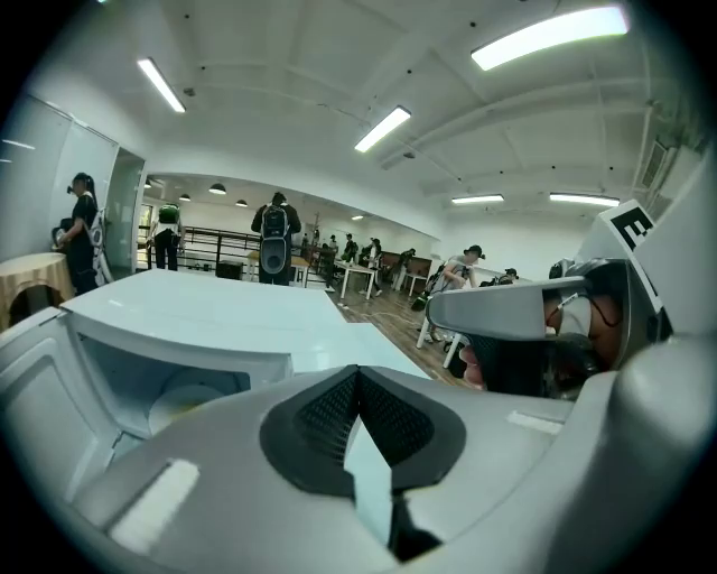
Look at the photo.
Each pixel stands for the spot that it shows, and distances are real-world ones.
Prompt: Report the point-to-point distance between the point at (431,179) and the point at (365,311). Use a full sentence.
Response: In the real scene, the point at (431,179) and the point at (365,311) are separated by 3.68 m, point to point.

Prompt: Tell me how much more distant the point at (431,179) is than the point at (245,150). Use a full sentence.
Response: Behind the point at (245,150), at a greater camera distance, sits the point at (431,179), by 1.28 m.

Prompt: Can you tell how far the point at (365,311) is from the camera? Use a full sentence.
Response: The depth of the point at (365,311) is 3.27 m.

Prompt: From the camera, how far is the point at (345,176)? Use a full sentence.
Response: From the lens, the point at (345,176) is about 3.46 m away.

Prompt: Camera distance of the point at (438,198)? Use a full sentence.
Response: The depth at the point at (438,198) is 4.65 m.

